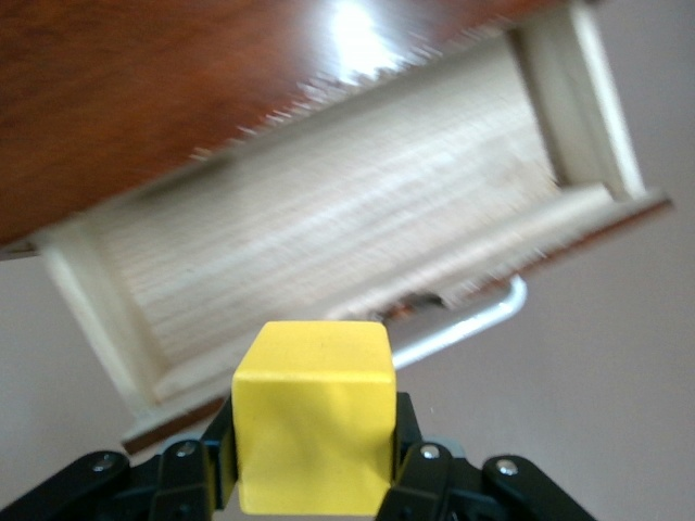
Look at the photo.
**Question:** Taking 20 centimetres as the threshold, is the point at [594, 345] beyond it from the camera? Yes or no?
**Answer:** Yes

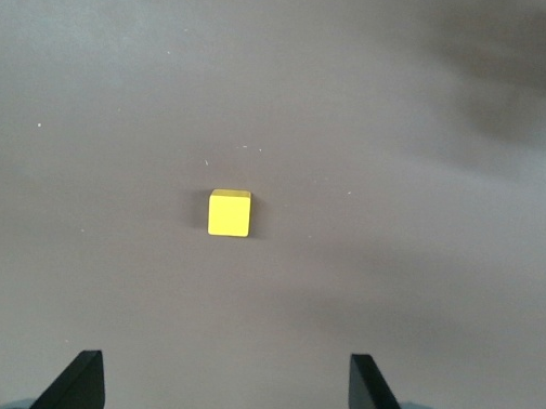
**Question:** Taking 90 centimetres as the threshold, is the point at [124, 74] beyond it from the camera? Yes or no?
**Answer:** No

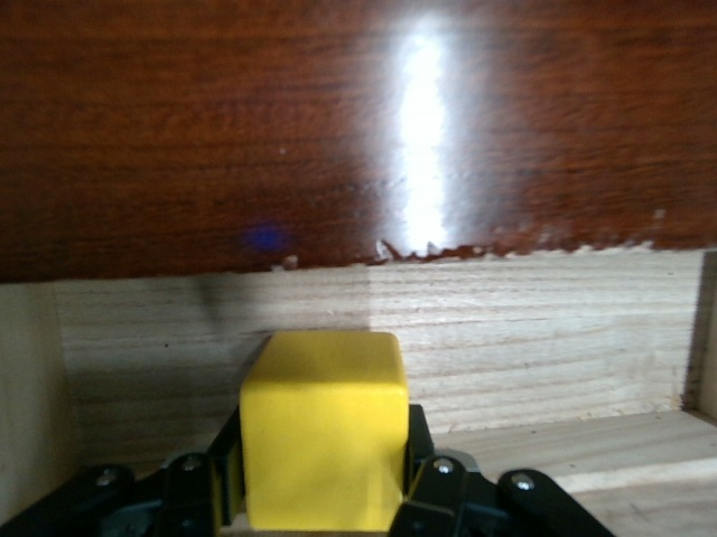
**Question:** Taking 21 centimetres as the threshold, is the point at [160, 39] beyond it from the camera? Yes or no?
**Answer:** No

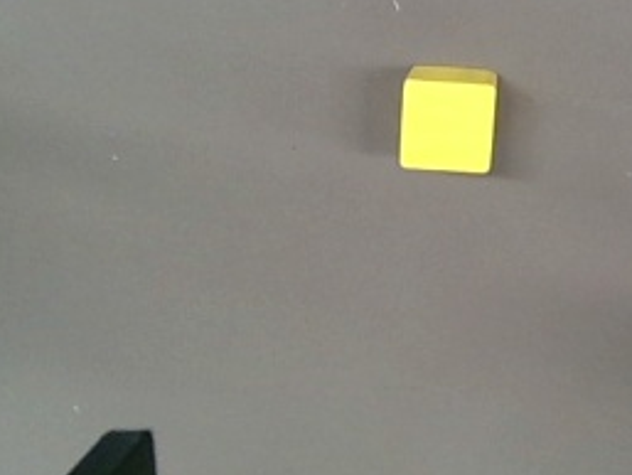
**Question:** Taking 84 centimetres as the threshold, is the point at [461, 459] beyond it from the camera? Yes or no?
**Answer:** No

